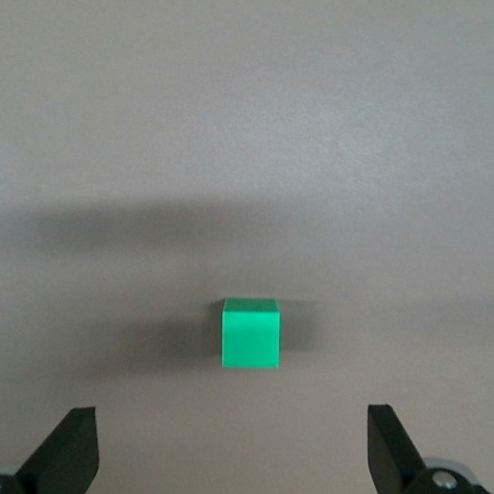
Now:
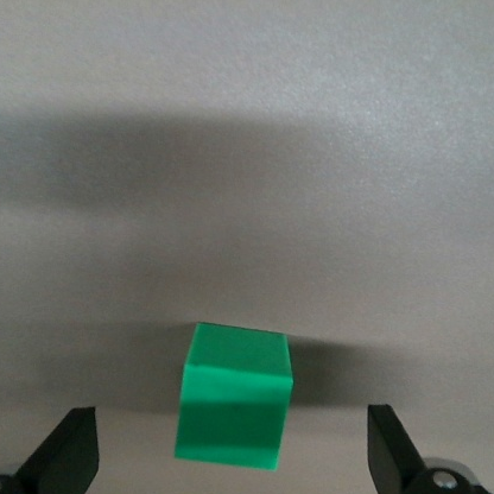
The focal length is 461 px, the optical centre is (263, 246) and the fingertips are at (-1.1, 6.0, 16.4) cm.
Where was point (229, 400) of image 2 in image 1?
[248, 327]
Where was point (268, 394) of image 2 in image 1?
[269, 323]
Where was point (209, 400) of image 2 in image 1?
[237, 328]
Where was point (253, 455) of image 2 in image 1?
[266, 359]
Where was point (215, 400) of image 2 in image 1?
[241, 327]
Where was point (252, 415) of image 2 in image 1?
[262, 336]
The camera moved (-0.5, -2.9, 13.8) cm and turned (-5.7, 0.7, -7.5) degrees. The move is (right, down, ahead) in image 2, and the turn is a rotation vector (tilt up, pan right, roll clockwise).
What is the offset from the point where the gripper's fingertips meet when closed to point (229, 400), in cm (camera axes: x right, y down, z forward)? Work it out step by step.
In image 1: (248, 327)
Lens distortion: small
With the camera's turn undone = (248, 327) rotated by (5.7, -0.7, 7.5) degrees = (235, 278)
Disparity in y = 278 - 400 = -122 px
Pixels from centre = 278 - 246 = 32 px
Depth = (focal length * move down - pixels from centre * move ahead) / disparity = (461 * (-2.9) - 32 * 13.8) / (-122) = (-1336.9 - 441.6) / (-122) = -1778.5 / (-122) = 14.6 cm
Right of the camera = (x - centre x) * depth / focal length = (229 - 263) * 14.6 / 461 = -1.1 cm
Down from the camera = (y - centre y) * depth / focal length = (400 - 246) * 14.6 / 461 = 4.9 cm
Offset = (right, down, depth) - fingertips = (-1.1, 4.9, 14.6) - (-1.1, 6.0, 16.4) = (0.0, -1.1, -1.8) cm
Is that point where the fingertips would close? maybe
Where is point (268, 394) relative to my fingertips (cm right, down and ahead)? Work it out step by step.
In image 1: (269, 323)
Lens distortion: small
With the camera's turn undone = (269, 323) rotated by (5.7, -0.7, 7.5) degrees = (256, 276)
Disparity in y = 276 - 394 = -118 px
Pixels from centre = 276 - 246 = 30 px
Depth = (focal length * move down - pixels from centre * move ahead) / disparity = (461 * (-2.9) - 30 * 13.8) / (-118) = (-1336.9 - 414) / (-118) = -1750.9 / (-118) = 14.8 cm
Right of the camera = (x - centre x) * depth / focal length = (268 - 263) * 14.8 / 461 = 0.2 cm
Down from the camera = (y - centre y) * depth / focal length = (394 - 246) * 14.8 / 461 = 4.8 cm
Offset = (right, down, depth) - fingertips = (0.2, 4.8, 14.8) - (-1.1, 6.0, 16.4) = (1.3, -1.2, -1.6) cm
Is that point where the fingertips would close? maybe
